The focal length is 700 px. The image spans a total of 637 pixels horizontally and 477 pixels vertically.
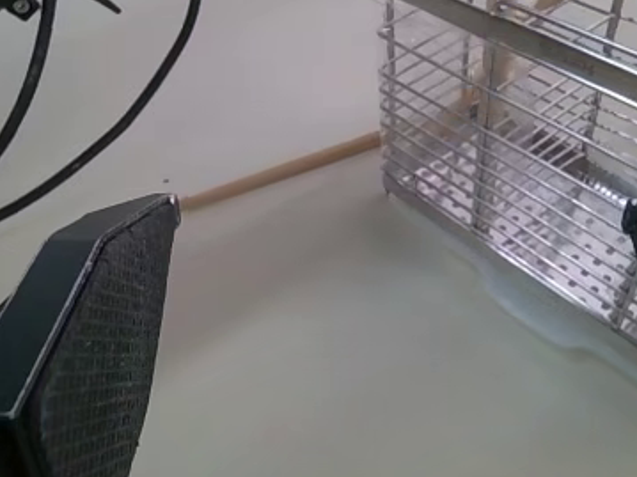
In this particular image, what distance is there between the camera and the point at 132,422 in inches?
3.22

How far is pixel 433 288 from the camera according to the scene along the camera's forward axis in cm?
34.2

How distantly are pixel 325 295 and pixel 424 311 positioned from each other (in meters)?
0.05

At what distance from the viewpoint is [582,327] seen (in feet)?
1.05

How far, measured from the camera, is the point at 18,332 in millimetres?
66

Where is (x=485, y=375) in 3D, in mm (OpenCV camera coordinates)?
(71, 58, 309)

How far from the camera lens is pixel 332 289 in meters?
0.34

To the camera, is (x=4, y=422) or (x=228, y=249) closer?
(x=4, y=422)

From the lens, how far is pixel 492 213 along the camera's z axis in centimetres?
34.3

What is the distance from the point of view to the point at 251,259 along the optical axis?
0.36m

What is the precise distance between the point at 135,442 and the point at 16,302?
0.02m

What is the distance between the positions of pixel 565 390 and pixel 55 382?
27.3 centimetres

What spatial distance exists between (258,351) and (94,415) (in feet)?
0.84

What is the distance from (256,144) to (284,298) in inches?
4.65

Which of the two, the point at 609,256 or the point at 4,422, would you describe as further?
the point at 609,256

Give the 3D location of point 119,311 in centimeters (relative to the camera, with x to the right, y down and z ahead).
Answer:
(-2.2, 0.8, 7.8)

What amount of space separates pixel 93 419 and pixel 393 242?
0.983 ft

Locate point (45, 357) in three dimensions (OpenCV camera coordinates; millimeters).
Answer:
(-25, 11, 63)

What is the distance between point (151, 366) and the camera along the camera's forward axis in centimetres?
9.0

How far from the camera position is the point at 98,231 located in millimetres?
79

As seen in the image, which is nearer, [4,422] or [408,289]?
[4,422]
